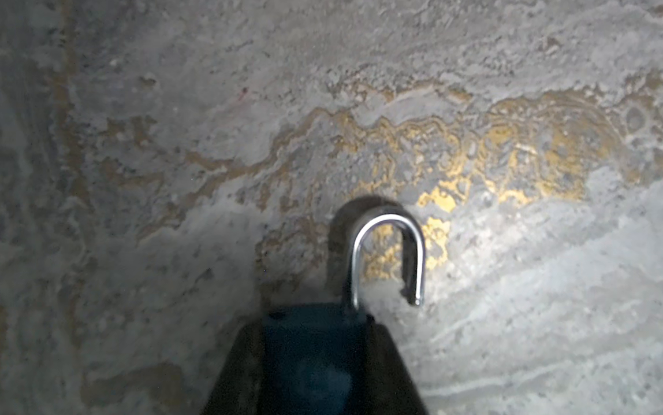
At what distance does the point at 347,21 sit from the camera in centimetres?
9.0

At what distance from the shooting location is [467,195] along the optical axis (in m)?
0.10

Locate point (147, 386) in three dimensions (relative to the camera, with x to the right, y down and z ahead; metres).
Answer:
(-0.046, 0.041, 0.105)

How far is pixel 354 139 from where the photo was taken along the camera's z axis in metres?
0.10

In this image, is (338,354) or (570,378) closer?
(338,354)

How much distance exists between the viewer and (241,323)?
10.4cm

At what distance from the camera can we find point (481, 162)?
9.9 centimetres

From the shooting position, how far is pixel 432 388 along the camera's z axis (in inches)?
4.33

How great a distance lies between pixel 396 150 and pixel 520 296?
4.8 centimetres

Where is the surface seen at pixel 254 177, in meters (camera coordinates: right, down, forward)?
(-0.019, -0.008, 0.097)

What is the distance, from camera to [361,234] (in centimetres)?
9.9

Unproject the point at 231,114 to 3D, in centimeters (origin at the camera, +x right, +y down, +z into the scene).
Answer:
(-2.5, -2.2, 9.3)

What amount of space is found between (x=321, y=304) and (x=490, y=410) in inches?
2.02

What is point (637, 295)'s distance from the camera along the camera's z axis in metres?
0.11

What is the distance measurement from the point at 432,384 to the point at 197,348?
6.1 cm

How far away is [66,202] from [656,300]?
0.500 ft

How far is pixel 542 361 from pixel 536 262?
0.079 feet

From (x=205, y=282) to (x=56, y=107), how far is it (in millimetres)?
54

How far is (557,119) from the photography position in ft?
0.32

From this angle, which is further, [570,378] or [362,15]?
[570,378]
